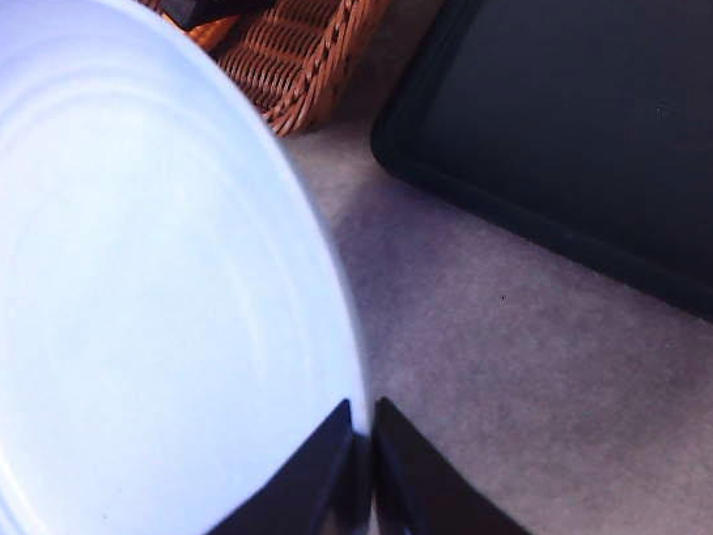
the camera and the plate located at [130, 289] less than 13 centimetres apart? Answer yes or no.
no
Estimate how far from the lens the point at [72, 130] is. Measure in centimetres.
17.6 centimetres
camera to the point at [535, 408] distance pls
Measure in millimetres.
268 millimetres
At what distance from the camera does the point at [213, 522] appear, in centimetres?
16.3 centimetres
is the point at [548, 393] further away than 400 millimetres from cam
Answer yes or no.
no
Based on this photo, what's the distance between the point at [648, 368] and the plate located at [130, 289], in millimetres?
212 millimetres
